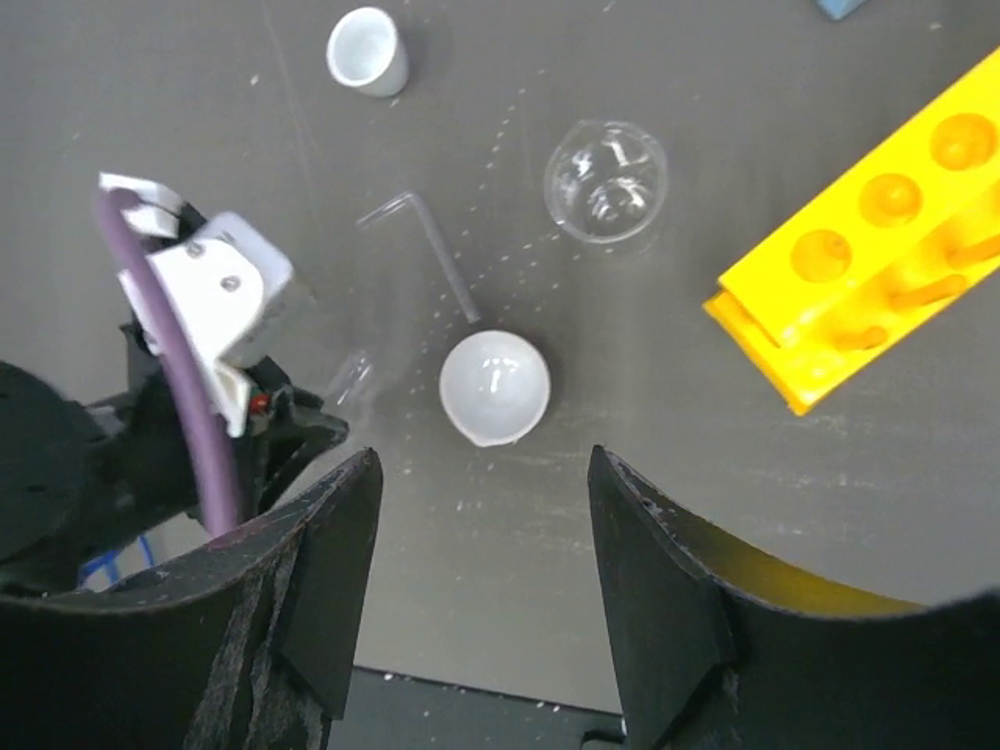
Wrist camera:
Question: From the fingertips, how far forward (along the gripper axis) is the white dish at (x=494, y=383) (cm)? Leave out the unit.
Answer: 15.1

